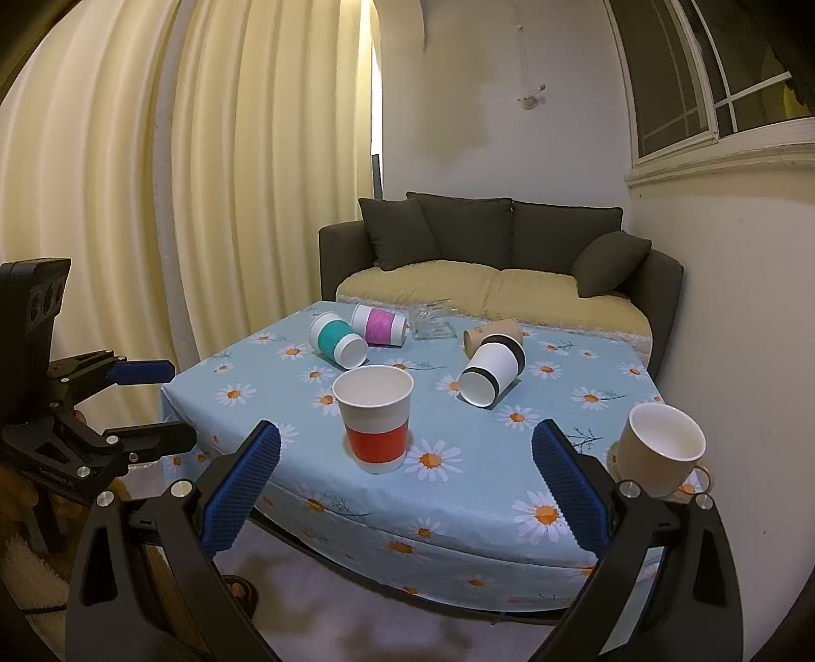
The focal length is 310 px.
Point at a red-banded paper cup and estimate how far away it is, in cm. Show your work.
Pixel: (372, 396)
Edge pixels: (364, 469), (375, 365)
Size in pixels = √((375 - 364)² + (469 - 365)²) = 105 px
Physical size ≈ 10.6 cm
Distance = focal length × physical size / size in pixels = 310 × 10.6 / 105 = 31.3 cm
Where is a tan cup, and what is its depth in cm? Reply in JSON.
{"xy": [646, 463], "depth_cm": 20.5}
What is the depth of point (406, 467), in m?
0.301
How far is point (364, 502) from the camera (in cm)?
27.4
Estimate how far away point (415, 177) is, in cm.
159.8
